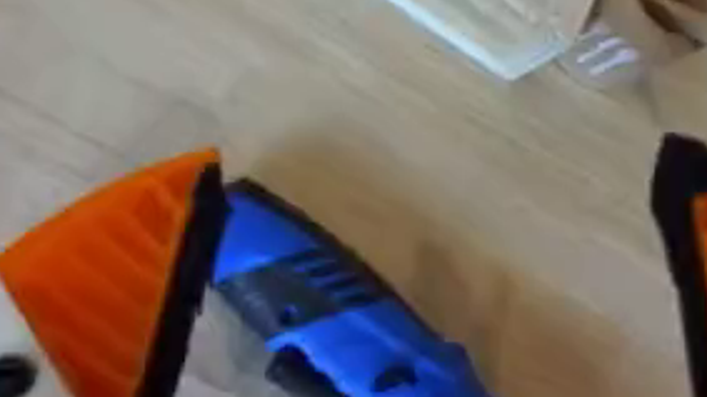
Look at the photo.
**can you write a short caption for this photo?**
a blue and black tool lies between the orange and black fingers of a gripper.

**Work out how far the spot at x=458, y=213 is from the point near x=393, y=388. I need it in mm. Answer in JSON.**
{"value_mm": 106}

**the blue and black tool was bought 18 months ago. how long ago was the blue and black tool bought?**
it was bought 18 months ago.

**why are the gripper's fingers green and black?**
they aren't green and black, they're orange and black.

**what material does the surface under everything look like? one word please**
wood

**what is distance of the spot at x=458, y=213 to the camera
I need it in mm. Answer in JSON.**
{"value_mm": 411}

